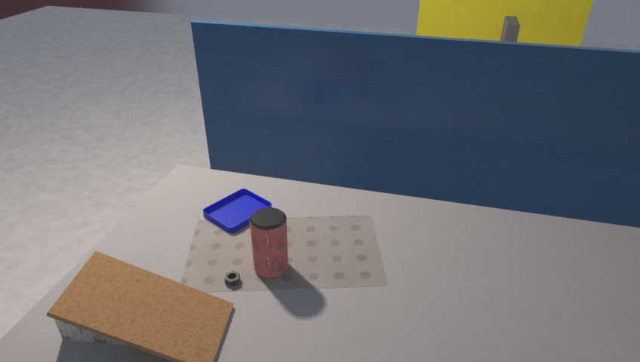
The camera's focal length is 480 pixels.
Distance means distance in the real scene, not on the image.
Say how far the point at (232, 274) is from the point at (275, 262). 0.09 meters.
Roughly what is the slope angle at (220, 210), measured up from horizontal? 1°.
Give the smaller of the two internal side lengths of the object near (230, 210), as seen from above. 0.10 meters.
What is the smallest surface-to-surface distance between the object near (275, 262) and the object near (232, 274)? 0.03 meters.
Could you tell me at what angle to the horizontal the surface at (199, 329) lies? 23°.
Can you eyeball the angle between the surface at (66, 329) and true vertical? 0°.
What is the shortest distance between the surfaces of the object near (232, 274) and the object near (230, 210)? 0.13 meters.
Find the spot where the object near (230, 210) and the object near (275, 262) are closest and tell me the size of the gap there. 0.11 meters.
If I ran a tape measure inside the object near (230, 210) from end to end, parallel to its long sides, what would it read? 0.12 meters.
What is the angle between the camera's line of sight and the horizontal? 32°.
